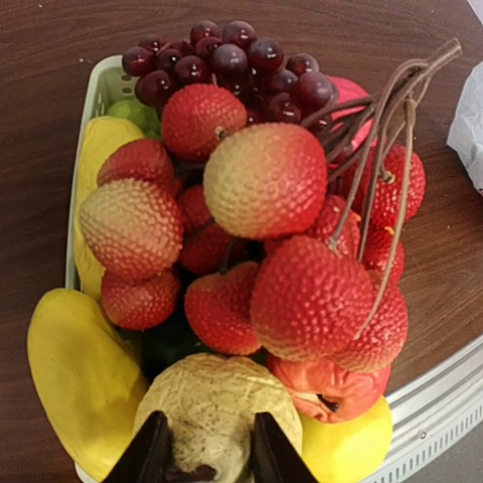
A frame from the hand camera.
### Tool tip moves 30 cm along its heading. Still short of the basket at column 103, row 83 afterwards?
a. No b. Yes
a

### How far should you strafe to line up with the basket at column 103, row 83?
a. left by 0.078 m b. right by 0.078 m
a

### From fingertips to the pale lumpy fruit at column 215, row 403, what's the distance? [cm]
0.9 cm

